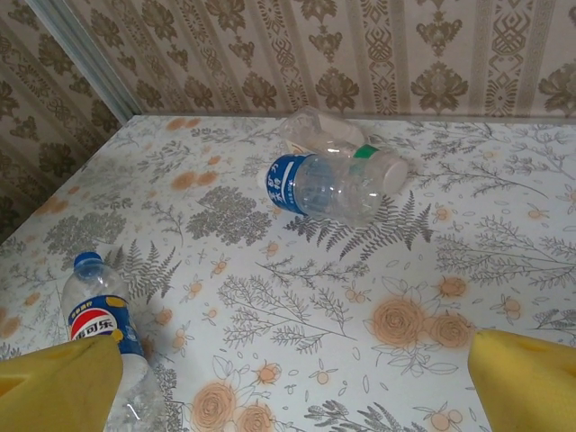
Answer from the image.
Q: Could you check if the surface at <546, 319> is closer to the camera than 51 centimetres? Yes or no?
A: Yes.
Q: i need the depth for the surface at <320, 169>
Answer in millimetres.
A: Somewhere near 347 millimetres.
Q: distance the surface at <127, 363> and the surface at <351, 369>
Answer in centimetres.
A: Best guess: 19.3 centimetres.
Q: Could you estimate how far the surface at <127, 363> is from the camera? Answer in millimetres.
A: About 304 millimetres.
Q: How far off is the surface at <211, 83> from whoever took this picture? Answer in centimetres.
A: The surface at <211, 83> sits about 62.3 centimetres away.
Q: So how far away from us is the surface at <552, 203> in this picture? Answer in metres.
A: I'd say 0.322 metres.
